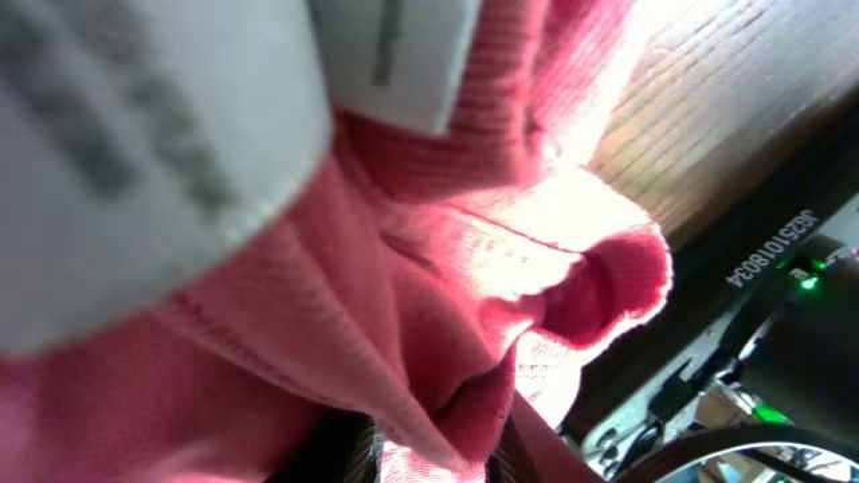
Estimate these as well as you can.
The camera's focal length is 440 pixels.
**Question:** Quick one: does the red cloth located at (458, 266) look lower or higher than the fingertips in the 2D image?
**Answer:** higher

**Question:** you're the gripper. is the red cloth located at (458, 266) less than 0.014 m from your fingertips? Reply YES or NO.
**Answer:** NO

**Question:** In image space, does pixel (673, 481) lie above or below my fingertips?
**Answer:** below

